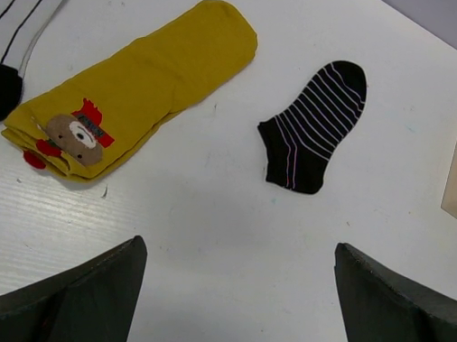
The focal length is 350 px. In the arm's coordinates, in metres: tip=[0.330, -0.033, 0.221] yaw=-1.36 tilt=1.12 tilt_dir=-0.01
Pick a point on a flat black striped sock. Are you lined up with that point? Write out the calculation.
Flat black striped sock: pixel (313, 124)
Going straight down, the gripper lands at: (154, 263)
Offset right in the picture ≈ 0.176 m
Offset up in the picture ≈ 0.171 m
Picture right, in the arm's axes = (cos(yaw), sin(yaw)) = (cos(-1.36), sin(-1.36)) = (0.209, -0.978)
Picture up, in the arm's axes = (-sin(yaw), cos(yaw)) = (0.978, 0.209)
Move = offset right · picture right + offset up · picture up = 0.176 · (0.209, -0.978) + 0.171 · (0.978, 0.209) = (0.204, -0.136) m
Target = tip + move = (0.330, -0.033) + (0.204, -0.136) = (0.534, -0.169) m
Distance to move = √(0.204² + (-0.136)²) = 0.245 m
Lined up (within 0.02 m)? 0.245 ≥ 0.02, so no
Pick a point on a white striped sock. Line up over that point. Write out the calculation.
White striped sock: pixel (7, 29)
Going straight down, the gripper lands at: (154, 263)
Offset right in the picture ≈ -0.142 m
Offset up in the picture ≈ 0.199 m
Picture right, in the arm's axes = (cos(yaw), sin(yaw)) = (cos(-1.36), sin(-1.36)) = (0.209, -0.978)
Picture up, in the arm's axes = (-sin(yaw), cos(yaw)) = (0.978, 0.209)
Move = offset right · picture right + offset up · picture up = -0.142 · (0.209, -0.978) + 0.199 · (0.978, 0.209) = (0.165, 0.180) m
Target = tip + move = (0.330, -0.033) + (0.165, 0.180) = (0.495, 0.147) m
Distance to move = √(0.165² + 0.180²) = 0.244 m
Lined up before moving (within 0.02 m)? 0.244 ≥ 0.02, so no
